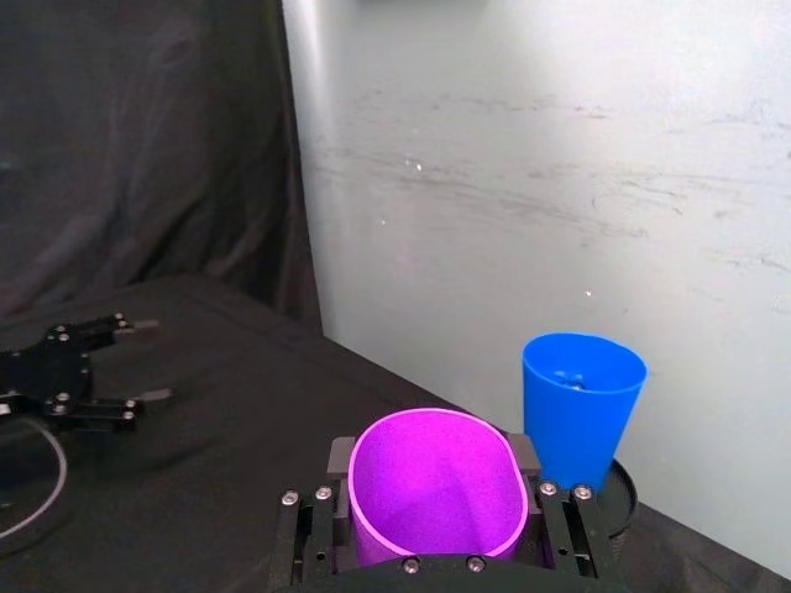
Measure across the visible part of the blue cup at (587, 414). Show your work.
True size ≈ 5.4 cm
Opposite edges: (523, 388), (625, 430)
Size in the image = √((625 - 523)² + (430 - 388)²) = 110 px
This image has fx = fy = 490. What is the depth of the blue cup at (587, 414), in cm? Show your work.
Depth = focal length · true size / size in the image = 490 · 5.4 / 110 = 24.1 cm
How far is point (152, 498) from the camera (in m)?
0.395
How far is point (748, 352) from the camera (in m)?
0.578
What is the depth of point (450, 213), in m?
0.822
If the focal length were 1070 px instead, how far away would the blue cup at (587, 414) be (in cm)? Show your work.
Depth = focal length · true size / size in the image = 1070 · 5.4 / 110 = 52.5 cm
